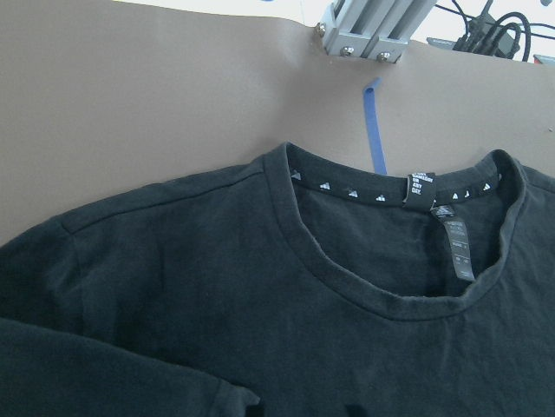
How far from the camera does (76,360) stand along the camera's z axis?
0.618 feet

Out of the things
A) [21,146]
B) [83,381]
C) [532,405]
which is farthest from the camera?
[532,405]

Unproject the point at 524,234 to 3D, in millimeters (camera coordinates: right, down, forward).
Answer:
(186, 18, 305)

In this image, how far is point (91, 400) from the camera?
0.612ft

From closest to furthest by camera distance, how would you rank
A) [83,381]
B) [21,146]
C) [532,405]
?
[83,381] → [21,146] → [532,405]

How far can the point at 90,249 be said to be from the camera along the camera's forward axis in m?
0.217

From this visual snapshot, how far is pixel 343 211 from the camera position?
0.895ft

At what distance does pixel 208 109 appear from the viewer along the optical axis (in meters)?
0.276

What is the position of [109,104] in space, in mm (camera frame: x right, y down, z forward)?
(-107, -68, 257)

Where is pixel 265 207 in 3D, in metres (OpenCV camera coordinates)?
(-0.008, -0.002, 0.249)

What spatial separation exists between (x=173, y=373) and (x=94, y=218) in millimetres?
93

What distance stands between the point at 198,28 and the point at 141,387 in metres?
0.244

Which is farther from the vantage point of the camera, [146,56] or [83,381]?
[146,56]

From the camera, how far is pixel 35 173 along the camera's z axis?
0.753 ft

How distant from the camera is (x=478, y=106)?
35.1 cm

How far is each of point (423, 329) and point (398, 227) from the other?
69 mm

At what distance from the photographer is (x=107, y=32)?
277 millimetres

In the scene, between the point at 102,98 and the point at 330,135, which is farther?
the point at 330,135

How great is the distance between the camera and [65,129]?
0.799 ft

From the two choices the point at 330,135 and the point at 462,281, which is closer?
the point at 462,281

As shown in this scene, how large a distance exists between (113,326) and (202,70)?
0.180 metres

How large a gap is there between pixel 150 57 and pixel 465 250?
24.8cm

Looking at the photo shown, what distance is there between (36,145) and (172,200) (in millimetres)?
84
